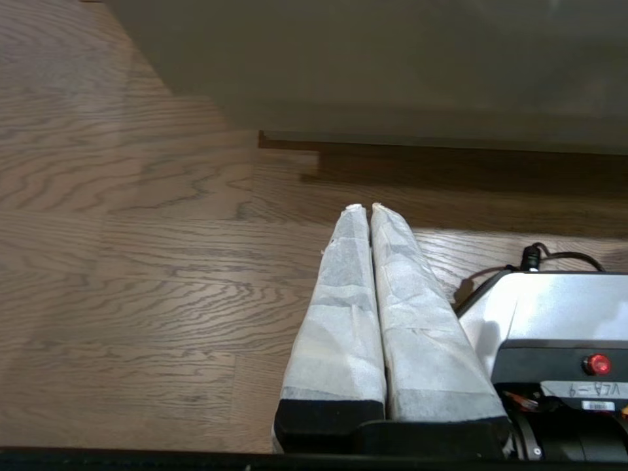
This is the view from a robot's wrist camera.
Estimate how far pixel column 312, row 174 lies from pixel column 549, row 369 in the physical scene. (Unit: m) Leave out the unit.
0.554
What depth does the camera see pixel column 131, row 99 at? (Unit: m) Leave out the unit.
0.954
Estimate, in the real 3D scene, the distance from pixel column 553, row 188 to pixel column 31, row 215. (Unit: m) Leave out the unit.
1.070
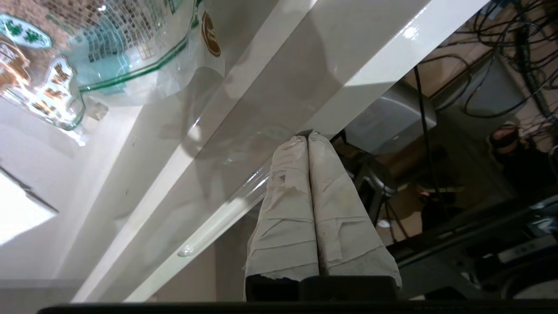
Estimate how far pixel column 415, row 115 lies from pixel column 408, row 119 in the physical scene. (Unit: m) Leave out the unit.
0.016
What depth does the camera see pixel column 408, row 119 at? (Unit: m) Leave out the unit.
0.645
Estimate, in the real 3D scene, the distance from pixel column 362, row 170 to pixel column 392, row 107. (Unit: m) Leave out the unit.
0.182
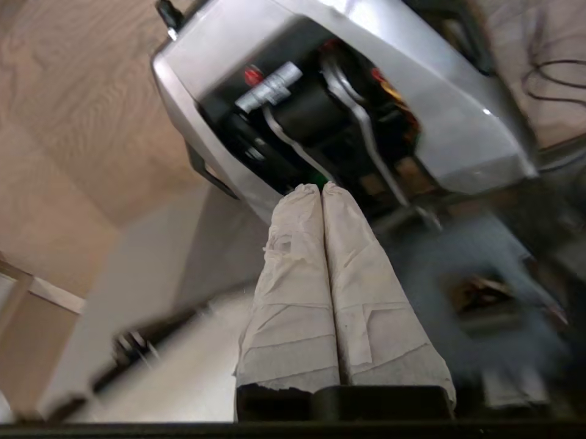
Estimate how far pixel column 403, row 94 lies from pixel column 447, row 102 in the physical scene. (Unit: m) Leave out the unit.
0.073
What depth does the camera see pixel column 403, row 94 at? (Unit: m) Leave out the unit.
0.659
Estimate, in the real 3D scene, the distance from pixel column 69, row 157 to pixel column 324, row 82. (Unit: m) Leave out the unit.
0.908
